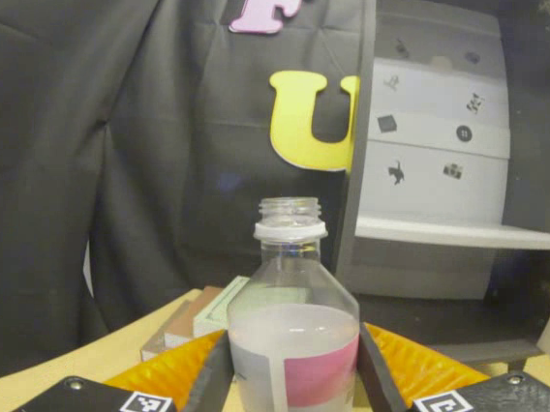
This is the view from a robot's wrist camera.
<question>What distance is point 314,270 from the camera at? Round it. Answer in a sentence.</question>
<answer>It's 12 cm away.</answer>
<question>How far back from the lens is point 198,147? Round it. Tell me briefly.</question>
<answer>Close to 97 cm.</answer>
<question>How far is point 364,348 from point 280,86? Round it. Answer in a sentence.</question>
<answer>It comes to 96 cm.</answer>
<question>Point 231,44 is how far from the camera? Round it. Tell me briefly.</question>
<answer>Roughly 98 cm.</answer>
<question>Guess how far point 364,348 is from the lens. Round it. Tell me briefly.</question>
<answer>About 12 cm.</answer>
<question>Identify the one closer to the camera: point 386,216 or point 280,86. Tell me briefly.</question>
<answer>Point 386,216.</answer>
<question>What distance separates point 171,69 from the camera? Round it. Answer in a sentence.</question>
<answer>It's about 98 cm away.</answer>
